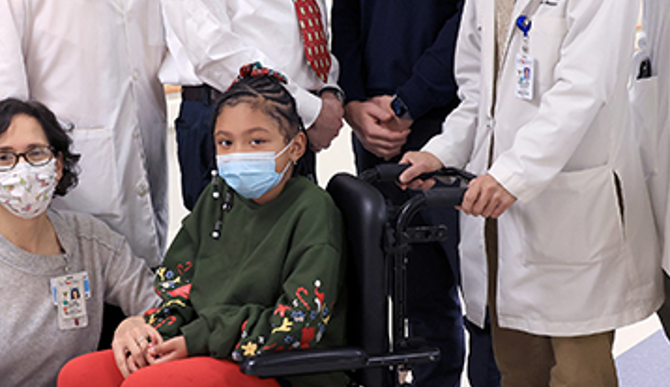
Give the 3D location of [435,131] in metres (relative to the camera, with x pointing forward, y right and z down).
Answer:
(2.83, 0.24, -0.15)

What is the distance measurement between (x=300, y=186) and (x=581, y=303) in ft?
2.03

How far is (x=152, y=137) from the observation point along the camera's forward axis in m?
2.70

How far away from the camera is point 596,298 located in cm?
240

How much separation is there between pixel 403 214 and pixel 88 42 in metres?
0.90

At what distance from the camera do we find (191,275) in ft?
7.46

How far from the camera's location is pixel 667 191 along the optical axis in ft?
8.31

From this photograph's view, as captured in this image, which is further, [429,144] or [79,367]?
[429,144]

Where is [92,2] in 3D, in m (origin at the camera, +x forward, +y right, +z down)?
(2.55, -0.56, -0.44)

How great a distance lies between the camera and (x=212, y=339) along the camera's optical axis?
2115 mm

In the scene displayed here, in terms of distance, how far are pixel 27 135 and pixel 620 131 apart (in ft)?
3.97

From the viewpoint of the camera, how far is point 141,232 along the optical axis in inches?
104

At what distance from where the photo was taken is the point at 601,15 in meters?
2.31

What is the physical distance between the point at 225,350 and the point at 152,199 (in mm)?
735

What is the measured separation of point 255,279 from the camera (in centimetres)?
217

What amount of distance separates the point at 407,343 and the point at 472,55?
0.77 meters

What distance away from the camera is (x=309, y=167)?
8.67 feet

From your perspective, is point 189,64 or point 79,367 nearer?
point 79,367

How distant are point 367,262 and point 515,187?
1.10 ft

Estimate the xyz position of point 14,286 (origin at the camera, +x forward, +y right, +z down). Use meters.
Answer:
(2.30, -0.67, 0.20)
